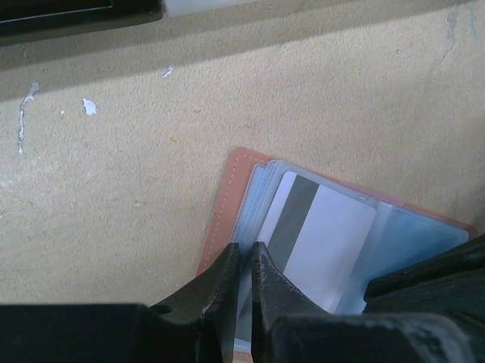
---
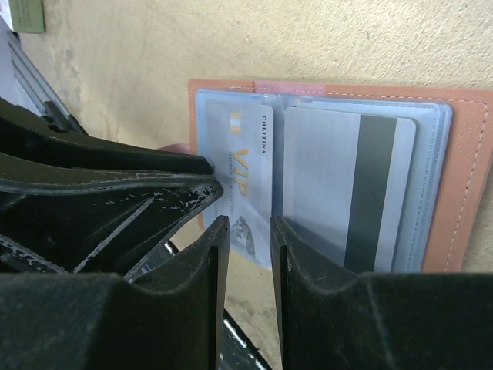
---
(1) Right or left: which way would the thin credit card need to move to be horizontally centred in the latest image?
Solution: Left
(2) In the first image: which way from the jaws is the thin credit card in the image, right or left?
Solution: Right
